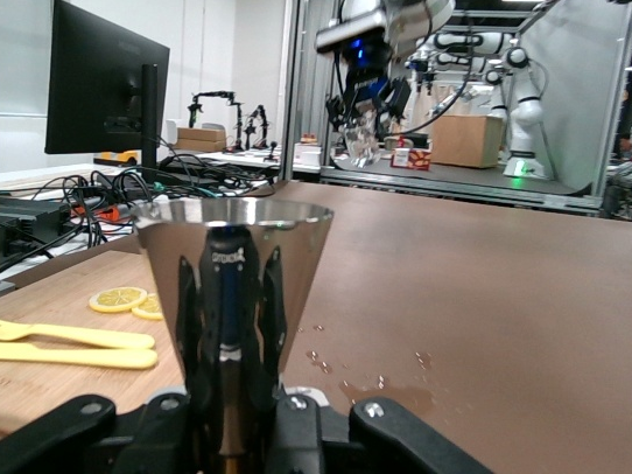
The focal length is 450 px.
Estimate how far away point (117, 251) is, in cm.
63.2
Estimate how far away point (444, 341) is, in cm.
47.4
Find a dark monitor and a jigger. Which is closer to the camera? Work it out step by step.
Dark monitor: pixel (107, 71), depth: about 109.4 cm
Jigger: pixel (234, 260), depth: about 9.4 cm
Compare the depths: 9.4 < 109.4
Closer to the camera: jigger
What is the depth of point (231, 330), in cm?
9.7
